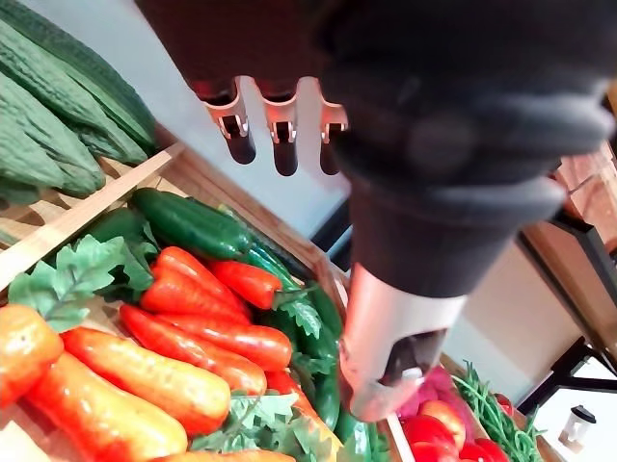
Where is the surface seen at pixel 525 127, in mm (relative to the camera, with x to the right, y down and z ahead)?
(31, -16, 43)

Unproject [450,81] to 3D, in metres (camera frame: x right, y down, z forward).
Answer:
(0.020, -0.024, 0.044)

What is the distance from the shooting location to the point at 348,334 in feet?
0.25

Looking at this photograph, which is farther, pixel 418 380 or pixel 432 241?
pixel 418 380

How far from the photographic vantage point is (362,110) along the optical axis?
0.05 m

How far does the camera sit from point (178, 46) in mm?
71

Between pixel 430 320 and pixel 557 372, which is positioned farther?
pixel 557 372

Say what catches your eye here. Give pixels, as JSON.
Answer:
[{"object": "wooden divider", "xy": [87, 214]}]

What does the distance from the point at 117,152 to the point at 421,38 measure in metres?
0.38

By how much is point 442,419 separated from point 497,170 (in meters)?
0.57

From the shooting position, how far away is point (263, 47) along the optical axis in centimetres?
6.7

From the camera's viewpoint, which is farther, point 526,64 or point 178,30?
point 178,30

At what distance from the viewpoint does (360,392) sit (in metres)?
0.08

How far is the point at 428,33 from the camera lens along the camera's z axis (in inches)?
1.66

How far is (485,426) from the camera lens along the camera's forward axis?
62.3cm

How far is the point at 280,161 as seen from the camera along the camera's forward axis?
22.0cm
